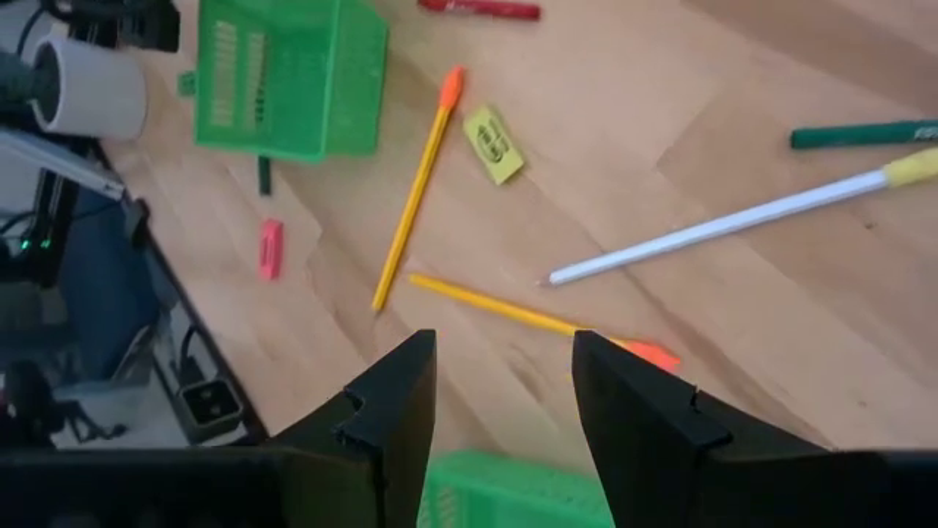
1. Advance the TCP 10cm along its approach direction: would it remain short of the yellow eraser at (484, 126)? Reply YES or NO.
YES
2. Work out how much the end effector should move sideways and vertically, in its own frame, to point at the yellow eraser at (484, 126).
In gripper coordinates, pointing the fingers straight at the yellow eraser at (484, 126) calls for a shift of 0.1cm right and 3.5cm up.
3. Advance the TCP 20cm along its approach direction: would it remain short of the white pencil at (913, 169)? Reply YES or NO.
NO
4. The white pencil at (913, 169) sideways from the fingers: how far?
15.9cm right to line up with the white pencil at (913, 169).
